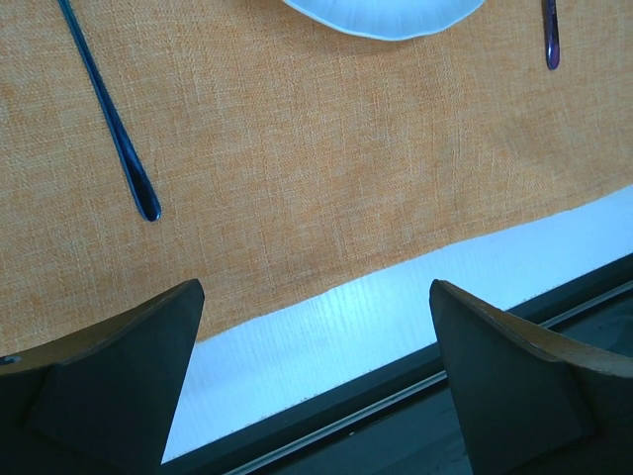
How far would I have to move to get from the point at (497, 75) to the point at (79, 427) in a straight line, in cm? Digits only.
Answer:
30.7
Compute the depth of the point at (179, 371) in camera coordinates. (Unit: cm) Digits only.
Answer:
12.6
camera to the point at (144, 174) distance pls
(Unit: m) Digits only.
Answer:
0.215
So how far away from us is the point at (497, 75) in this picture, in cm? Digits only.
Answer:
27.5
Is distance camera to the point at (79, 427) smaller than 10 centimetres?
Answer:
Yes.
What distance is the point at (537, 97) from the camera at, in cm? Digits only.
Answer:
28.9
